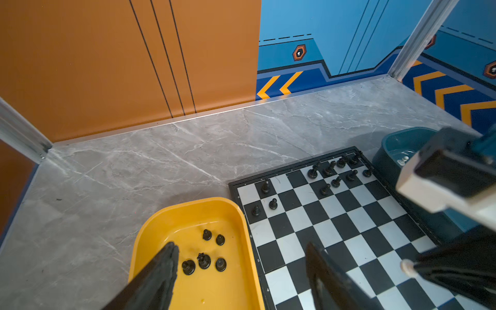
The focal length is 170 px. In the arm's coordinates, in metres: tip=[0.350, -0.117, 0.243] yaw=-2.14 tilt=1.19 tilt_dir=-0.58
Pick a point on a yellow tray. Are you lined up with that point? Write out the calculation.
Yellow tray: pixel (210, 288)
Where the gripper would land, going straight down: (239, 293)
Gap right in the picture ≈ -0.044 m
Gap up in the picture ≈ 0.006 m
Picture right, in the arm's axes = (cos(yaw), sin(yaw)) = (cos(-2.14), sin(-2.14)) = (-0.539, -0.842)
Picture up, in the arm's axes = (-sin(yaw), cos(yaw)) = (0.842, -0.539)
Move = gap right × picture right + gap up × picture up = -0.044 × (-0.539, -0.842) + 0.006 × (0.842, -0.539) = (0.029, 0.034) m
New position = tip + move = (0.350, -0.117) + (0.029, 0.034) = (0.379, -0.083) m
Distance to move = √(0.029² + 0.034²) = 0.045 m
Lined up (within 0.02 m)? 0.045 ≥ 0.02, so no
